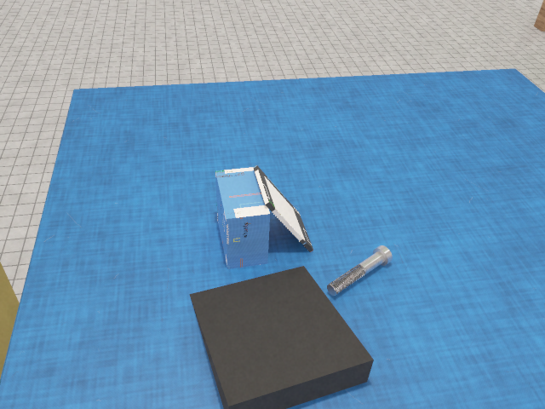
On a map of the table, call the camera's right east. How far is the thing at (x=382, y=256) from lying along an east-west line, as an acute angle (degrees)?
40
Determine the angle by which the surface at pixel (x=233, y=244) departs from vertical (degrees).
0
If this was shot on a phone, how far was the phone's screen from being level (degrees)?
49
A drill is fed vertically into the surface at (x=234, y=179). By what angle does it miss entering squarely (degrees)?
0
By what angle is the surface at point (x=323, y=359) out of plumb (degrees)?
76
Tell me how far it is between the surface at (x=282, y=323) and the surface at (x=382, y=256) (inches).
5.0
